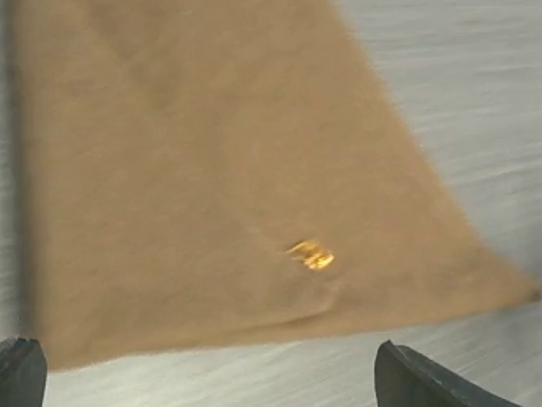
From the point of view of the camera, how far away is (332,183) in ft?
1.499

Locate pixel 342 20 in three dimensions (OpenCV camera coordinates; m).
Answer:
(0.050, -0.129, 0.473)

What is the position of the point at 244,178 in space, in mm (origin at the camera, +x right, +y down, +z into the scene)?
(-17, -15, 413)

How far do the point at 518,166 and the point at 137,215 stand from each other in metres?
0.373

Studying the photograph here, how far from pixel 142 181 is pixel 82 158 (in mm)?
38

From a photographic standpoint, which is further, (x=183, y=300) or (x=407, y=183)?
(x=407, y=183)

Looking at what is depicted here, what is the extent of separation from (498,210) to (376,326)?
0.178 metres

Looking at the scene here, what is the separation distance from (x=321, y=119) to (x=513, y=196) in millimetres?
226

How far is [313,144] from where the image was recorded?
0.448 metres

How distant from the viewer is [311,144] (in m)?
0.447

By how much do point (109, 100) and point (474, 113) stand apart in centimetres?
32.5

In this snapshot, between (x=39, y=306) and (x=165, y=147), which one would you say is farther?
(x=165, y=147)

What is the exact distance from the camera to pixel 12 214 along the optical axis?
12.80 inches

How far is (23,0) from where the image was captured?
338 mm

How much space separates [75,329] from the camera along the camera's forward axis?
309 mm

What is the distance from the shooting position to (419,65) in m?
0.520

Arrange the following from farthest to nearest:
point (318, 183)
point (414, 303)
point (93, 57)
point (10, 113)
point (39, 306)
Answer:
1. point (414, 303)
2. point (318, 183)
3. point (93, 57)
4. point (10, 113)
5. point (39, 306)

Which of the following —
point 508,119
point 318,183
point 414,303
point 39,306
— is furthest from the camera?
point 508,119

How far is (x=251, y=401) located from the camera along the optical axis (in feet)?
1.327

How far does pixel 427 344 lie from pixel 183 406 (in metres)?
0.220

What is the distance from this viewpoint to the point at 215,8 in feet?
1.341

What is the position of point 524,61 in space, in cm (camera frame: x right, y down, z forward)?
(22.6, -12.6, 60.4)

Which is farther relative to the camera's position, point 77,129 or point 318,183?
point 318,183
